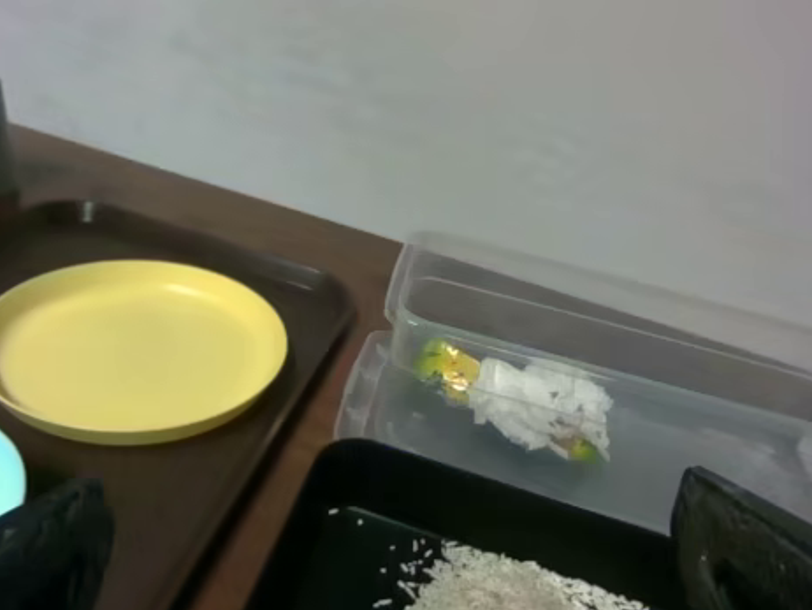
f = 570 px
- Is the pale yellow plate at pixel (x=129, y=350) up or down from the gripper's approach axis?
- Down.
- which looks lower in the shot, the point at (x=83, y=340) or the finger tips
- The finger tips.
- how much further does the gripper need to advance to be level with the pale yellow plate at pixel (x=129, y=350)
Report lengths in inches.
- Around 10.1 inches.
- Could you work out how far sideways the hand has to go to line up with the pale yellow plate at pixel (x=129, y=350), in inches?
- Left 6.5 inches.
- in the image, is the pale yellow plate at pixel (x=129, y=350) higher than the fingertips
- Yes.
